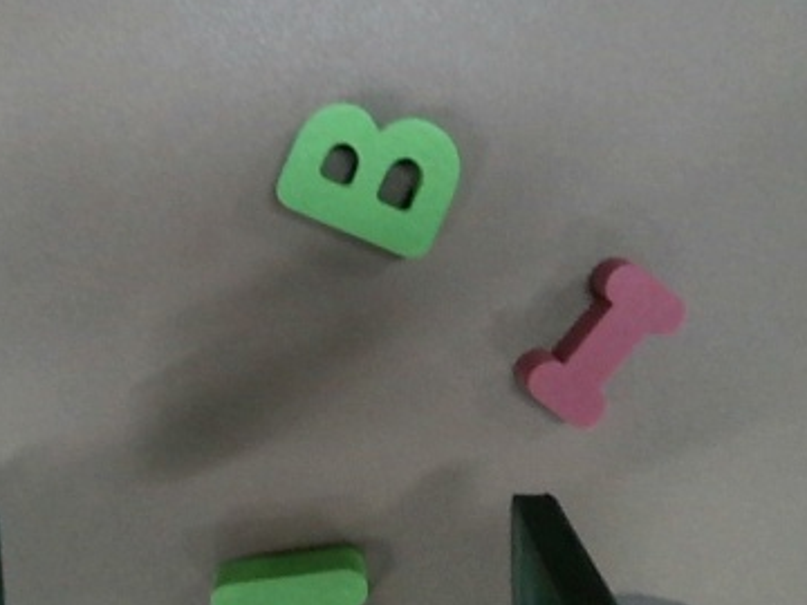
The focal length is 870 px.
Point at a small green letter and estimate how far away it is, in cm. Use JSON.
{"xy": [350, 205], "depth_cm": 16.1}
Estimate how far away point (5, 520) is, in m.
0.18
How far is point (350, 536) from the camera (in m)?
0.18
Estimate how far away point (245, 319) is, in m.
0.17
